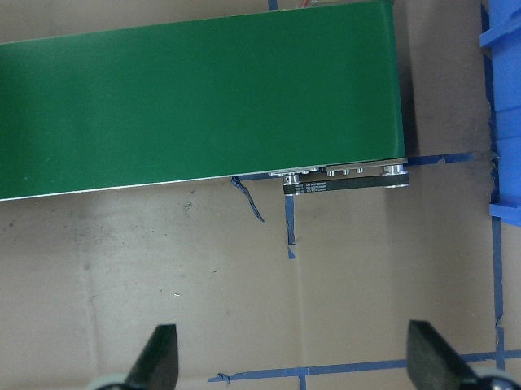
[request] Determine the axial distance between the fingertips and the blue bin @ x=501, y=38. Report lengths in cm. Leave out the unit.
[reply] 23.9
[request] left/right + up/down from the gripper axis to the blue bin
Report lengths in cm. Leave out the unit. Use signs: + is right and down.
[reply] 23.2, -19.7
